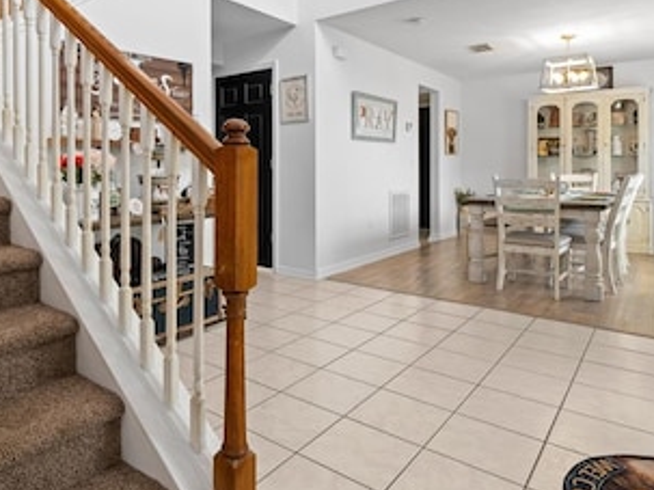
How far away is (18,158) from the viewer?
178cm

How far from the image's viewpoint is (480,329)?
11.3 feet

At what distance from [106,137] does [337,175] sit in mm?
3574

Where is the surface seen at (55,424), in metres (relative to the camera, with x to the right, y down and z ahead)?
(-0.70, 0.44, 1.29)

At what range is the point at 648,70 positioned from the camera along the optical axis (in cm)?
645

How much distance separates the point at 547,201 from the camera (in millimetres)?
4165

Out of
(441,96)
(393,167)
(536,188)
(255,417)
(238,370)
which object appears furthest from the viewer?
(441,96)

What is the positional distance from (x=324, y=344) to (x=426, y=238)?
14.4 feet

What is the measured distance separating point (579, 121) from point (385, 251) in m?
3.12

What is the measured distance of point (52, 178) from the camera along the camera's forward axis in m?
1.67

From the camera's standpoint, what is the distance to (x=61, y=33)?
157cm

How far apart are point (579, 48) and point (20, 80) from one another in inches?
223

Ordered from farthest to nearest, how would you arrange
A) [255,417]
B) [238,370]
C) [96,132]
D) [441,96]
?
[441,96]
[96,132]
[255,417]
[238,370]

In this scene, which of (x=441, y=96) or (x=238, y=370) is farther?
(x=441, y=96)

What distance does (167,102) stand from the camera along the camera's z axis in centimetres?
131

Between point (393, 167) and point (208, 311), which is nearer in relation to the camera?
point (208, 311)

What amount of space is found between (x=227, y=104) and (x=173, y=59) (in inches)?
67.9

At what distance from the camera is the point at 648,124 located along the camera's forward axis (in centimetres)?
635

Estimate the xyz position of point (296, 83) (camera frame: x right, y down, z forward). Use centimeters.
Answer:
(-31, -154, 460)

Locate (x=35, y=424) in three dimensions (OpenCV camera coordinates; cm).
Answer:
(-74, 44, 127)

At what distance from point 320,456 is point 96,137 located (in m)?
2.14

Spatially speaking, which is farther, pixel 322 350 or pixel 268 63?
pixel 268 63

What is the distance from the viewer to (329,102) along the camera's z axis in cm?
469
